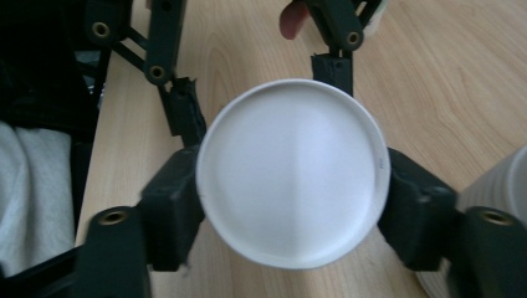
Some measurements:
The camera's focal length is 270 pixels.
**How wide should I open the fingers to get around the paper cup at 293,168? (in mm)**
56

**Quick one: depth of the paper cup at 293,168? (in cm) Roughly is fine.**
8

